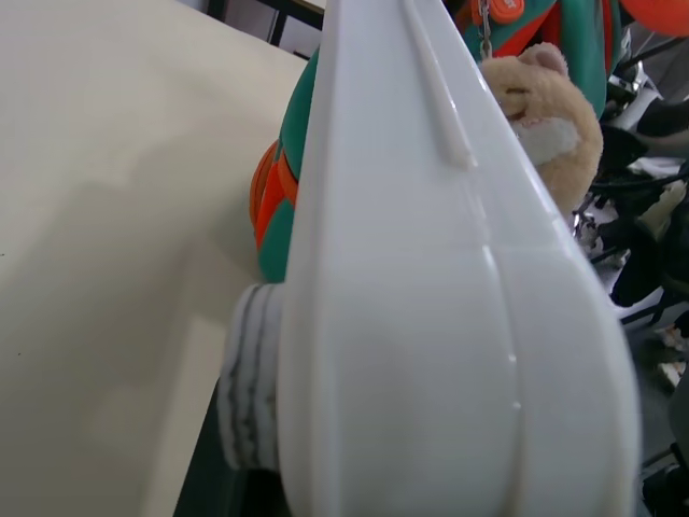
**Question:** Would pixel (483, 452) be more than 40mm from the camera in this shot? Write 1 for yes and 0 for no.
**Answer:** 1

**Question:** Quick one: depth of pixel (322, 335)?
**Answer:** 62mm.

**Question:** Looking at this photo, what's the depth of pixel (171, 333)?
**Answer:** 193mm.

